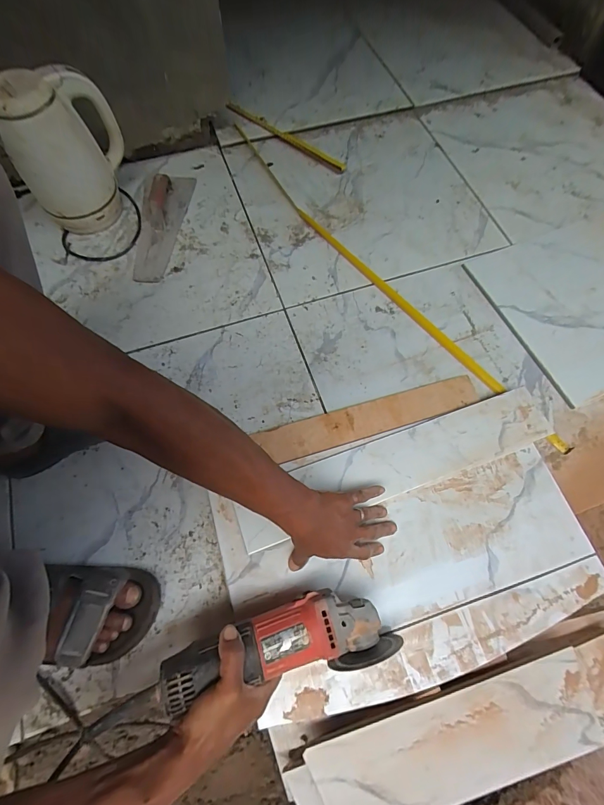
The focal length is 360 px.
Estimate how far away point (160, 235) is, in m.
0.709
